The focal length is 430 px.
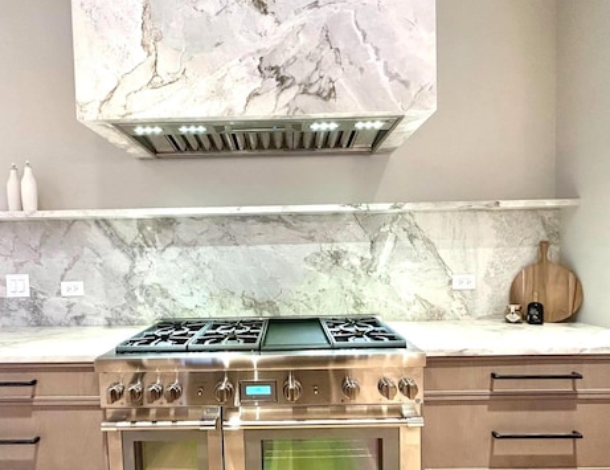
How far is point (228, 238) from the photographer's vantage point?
7.53ft

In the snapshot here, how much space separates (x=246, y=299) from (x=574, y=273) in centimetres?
167

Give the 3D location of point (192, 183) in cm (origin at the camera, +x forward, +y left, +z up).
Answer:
(231, 62, 28)

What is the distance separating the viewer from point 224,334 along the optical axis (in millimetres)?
1891

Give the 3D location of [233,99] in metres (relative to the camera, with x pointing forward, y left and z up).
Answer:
(1.64, 0.28, 0.51)

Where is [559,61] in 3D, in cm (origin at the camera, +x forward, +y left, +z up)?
(237, -130, 89)

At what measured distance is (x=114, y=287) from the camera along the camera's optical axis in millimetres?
2249

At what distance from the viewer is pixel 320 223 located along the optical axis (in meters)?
2.31

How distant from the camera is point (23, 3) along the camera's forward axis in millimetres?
2208

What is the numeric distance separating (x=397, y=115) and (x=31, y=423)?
1.92 metres

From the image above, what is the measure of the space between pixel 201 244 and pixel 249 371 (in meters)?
0.86

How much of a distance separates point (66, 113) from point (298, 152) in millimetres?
1266

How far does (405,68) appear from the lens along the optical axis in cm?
166

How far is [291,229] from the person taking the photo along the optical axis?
231cm

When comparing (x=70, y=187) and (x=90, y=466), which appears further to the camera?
(x=70, y=187)

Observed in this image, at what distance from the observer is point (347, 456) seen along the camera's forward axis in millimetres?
1712

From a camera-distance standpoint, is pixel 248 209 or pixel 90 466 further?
pixel 248 209

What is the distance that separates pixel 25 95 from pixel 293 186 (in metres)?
1.52

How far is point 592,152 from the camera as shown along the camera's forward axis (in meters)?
2.15

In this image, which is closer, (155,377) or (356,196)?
(155,377)

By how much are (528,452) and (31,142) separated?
109 inches
